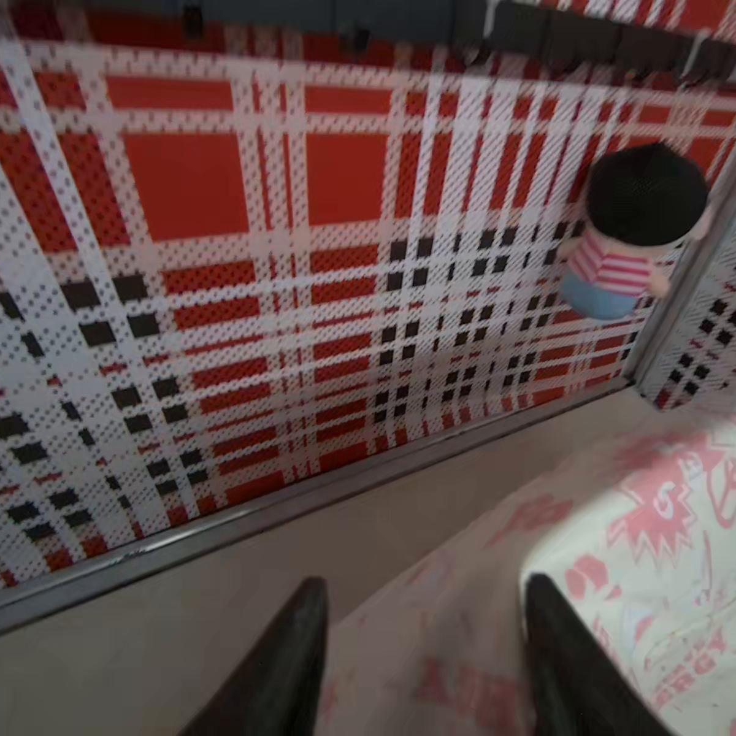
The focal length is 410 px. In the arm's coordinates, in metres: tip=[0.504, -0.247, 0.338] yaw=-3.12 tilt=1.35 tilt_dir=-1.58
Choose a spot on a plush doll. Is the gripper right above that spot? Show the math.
Plush doll: pixel (647, 187)
Going straight down, the gripper lands: below the image
Error right in the image: about 0.220 m
Error up in the image: about 0.367 m
Image right, in the arm's axes = (cos(yaw), sin(yaw)) = (cos(-3.12), sin(-3.12)) = (-1.000, -0.022)
Image up, in the arm's axes = (-sin(yaw), cos(yaw)) = (0.022, -1.000)
Move = error right * image right + error up * image up = 0.220 * (-1.000, -0.022) + 0.367 * (0.022, -1.000) = (-0.212, -0.372) m
Target = tip + move = (0.504, -0.247) + (-0.212, -0.372) = (0.292, -0.619) m
Distance to move = sqrt((-0.212)^2 + (-0.372)^2) = 0.428 m
Lined up (within 0.02 m)? 0.428 >= 0.02, so no
